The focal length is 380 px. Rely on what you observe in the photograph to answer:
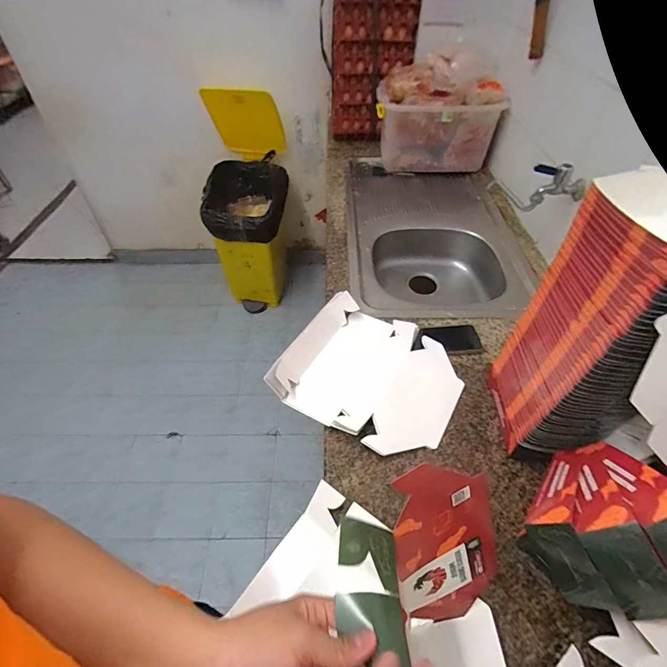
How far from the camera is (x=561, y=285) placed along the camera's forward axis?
0.535 meters

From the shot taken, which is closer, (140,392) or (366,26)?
(366,26)

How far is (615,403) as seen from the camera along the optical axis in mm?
493

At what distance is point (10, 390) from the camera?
1.758m

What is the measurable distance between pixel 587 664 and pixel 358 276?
0.811 meters

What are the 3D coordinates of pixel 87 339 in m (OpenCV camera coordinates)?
(-1.291, 0.029, 1.966)

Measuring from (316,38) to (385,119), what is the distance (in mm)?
537

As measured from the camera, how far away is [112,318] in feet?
6.649

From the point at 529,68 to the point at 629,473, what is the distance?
115.6 centimetres

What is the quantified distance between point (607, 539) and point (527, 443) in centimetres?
21.6

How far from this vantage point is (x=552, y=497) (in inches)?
19.26

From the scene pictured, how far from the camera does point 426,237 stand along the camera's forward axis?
1155 mm

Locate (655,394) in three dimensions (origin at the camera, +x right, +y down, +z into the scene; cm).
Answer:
(34.5, 6.6, 40.2)

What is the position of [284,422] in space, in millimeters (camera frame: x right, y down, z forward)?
(-209, 376, 1591)

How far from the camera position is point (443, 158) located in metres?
1.307

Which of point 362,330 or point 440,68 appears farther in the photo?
point 440,68

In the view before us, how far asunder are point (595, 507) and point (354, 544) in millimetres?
298

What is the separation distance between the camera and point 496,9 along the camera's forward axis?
46.55 inches

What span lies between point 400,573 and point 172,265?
219.8 cm

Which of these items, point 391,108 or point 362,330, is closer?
point 362,330

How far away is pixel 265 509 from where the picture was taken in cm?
137.6

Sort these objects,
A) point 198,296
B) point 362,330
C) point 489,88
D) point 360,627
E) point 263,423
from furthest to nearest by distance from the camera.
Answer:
point 198,296
point 263,423
point 489,88
point 362,330
point 360,627

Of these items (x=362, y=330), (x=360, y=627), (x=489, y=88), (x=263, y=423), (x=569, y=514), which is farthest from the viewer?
(x=263, y=423)
